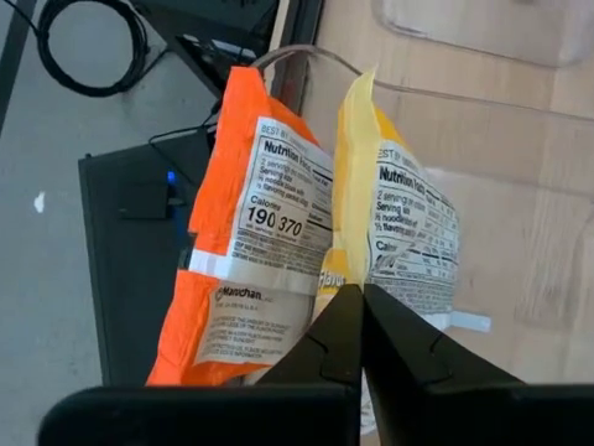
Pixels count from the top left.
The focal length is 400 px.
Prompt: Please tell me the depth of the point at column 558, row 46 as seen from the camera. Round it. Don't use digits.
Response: twenty-five centimetres

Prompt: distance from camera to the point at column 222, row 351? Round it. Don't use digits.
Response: fifteen centimetres

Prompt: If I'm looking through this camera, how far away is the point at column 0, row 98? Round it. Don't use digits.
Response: one hundred twenty-seven centimetres

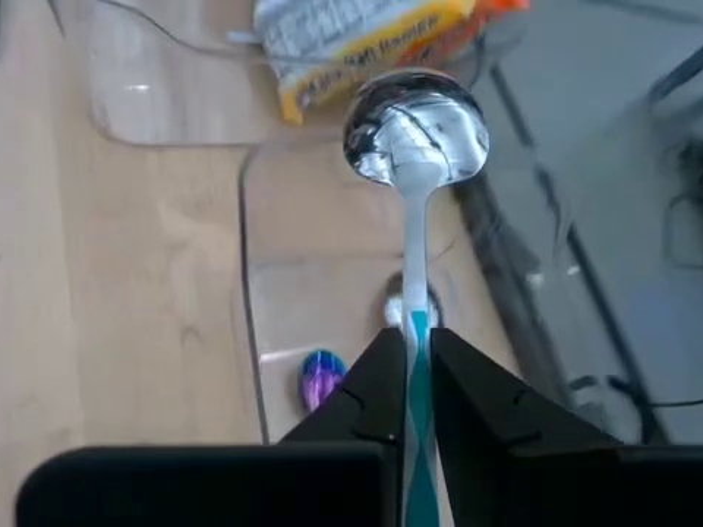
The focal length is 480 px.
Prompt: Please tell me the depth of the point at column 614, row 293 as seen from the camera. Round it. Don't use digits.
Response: one hundred fifty-six centimetres

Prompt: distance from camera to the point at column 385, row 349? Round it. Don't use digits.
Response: nine centimetres

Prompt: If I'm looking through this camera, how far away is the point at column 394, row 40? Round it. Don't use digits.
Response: twenty-eight centimetres

